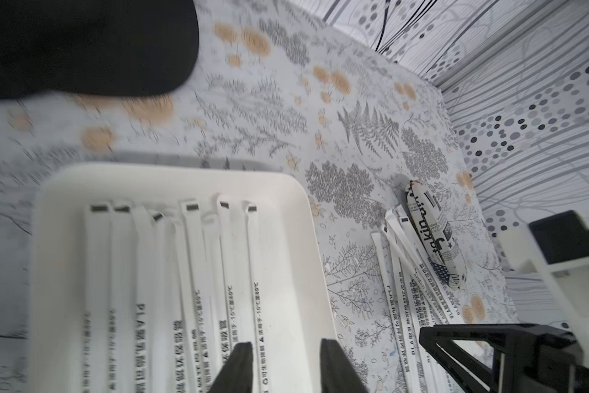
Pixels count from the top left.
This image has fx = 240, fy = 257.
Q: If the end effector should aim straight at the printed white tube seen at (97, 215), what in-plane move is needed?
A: 13.0 cm to the left and 1.1 cm up.
